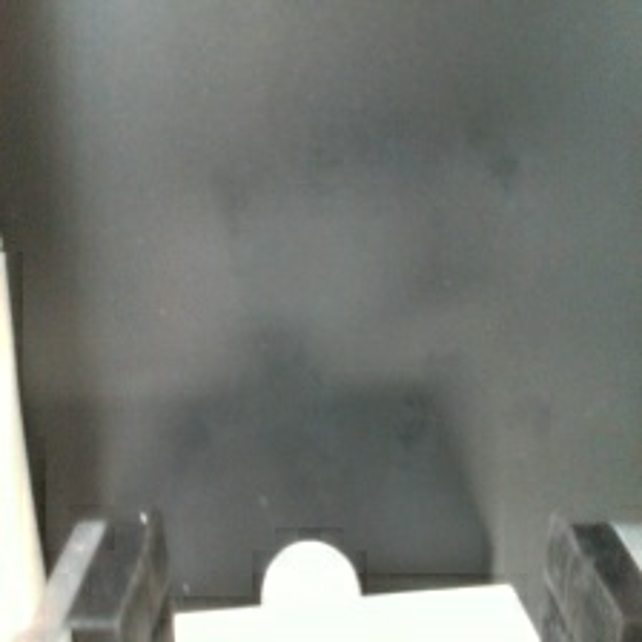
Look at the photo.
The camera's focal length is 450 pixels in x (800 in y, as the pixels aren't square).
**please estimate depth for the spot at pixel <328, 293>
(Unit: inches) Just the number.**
4.4

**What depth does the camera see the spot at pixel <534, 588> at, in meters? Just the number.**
0.129

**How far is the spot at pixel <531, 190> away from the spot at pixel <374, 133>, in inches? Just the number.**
1.6

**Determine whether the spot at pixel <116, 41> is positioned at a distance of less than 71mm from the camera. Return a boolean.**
false

